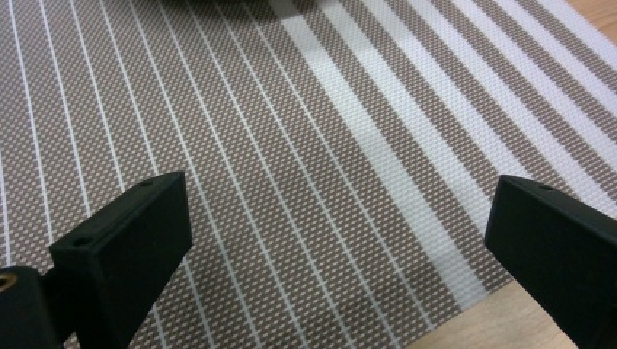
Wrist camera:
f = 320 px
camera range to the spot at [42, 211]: 11.4 cm
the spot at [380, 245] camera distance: 11.3 cm
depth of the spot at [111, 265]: 6.0 cm
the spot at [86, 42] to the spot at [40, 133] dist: 5.0 cm
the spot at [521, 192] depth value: 7.9 cm
